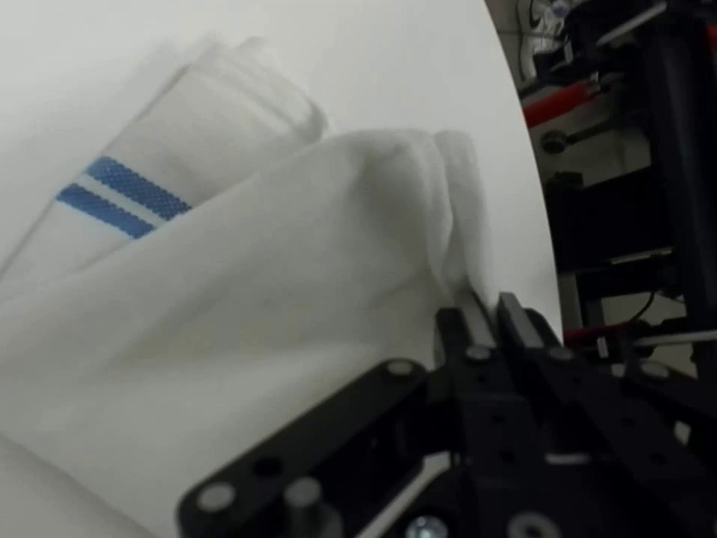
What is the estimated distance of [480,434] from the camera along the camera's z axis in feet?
0.306

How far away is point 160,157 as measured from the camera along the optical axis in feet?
0.743

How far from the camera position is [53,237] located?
0.210 metres

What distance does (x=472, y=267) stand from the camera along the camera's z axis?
0.169 metres

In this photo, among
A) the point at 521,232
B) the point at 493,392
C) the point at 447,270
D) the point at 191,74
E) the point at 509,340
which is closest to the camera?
the point at 493,392

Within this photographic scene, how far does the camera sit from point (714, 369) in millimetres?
335

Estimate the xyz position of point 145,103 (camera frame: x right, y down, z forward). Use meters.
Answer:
(-0.091, -0.071, 0.239)

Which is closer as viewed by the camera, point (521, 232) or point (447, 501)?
point (447, 501)

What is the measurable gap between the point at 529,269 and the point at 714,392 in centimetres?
22.8

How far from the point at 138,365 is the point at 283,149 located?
0.106 m

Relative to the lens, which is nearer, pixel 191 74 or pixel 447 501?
pixel 447 501

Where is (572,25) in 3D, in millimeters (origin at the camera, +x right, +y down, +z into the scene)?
(158, -180, 398)

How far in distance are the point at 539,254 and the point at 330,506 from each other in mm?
286

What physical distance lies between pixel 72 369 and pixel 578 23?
39.4 centimetres

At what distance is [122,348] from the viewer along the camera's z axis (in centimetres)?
19.3

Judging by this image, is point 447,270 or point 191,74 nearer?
point 447,270

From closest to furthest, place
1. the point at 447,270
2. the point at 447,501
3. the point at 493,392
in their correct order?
the point at 447,501 < the point at 493,392 < the point at 447,270

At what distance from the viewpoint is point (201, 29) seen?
0.257 metres

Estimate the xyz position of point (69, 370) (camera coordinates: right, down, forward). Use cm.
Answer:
(-9.6, 3.4, 18.8)

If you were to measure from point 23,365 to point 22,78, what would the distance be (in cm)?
11.3

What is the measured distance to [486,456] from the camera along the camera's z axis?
88mm

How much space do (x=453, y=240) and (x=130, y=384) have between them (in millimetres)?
124

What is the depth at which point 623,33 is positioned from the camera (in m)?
0.377
